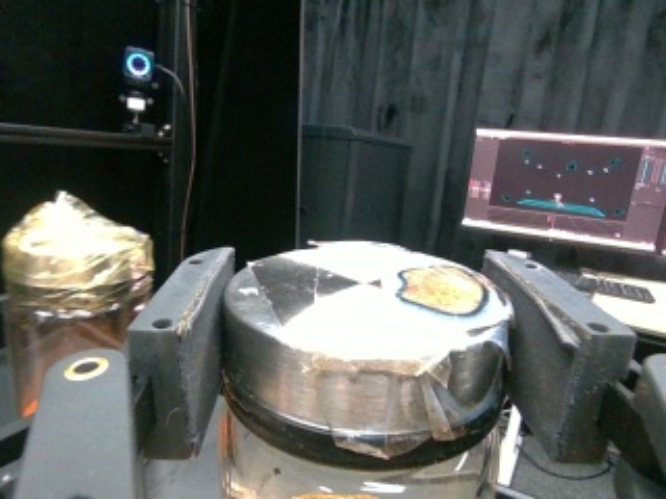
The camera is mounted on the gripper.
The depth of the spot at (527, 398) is 0.09 m.
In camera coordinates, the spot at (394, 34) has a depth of 2.19 m.
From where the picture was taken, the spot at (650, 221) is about 1.63 m away.
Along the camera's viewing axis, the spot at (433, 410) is 0.07 m out.
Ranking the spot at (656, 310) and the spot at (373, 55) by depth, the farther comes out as the spot at (373, 55).
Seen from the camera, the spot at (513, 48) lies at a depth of 1.98 m.
